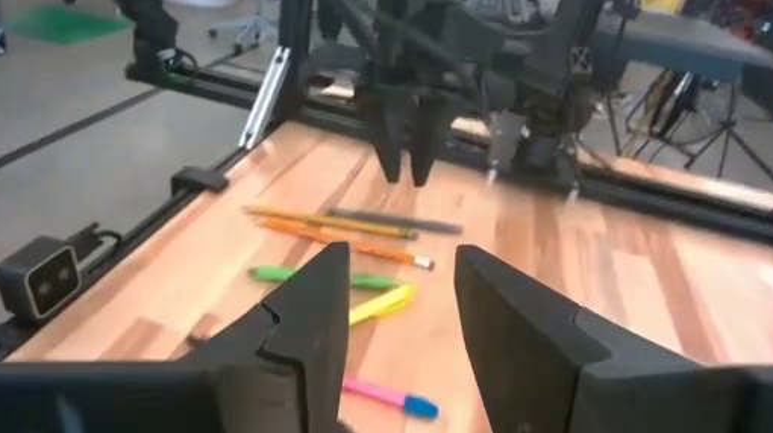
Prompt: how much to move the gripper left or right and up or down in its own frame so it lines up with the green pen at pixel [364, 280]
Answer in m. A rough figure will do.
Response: 0.01 m left / 0.19 m down.

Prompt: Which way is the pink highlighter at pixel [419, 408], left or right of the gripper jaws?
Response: Right.

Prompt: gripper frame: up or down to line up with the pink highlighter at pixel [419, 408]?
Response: Down.

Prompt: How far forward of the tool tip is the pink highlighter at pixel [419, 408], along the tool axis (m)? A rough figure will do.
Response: 0.17 m.

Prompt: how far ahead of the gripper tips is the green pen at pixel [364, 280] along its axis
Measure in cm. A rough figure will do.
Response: 29 cm.

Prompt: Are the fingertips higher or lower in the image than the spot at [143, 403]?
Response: Higher.

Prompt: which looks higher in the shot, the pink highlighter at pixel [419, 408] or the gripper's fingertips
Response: The gripper's fingertips.

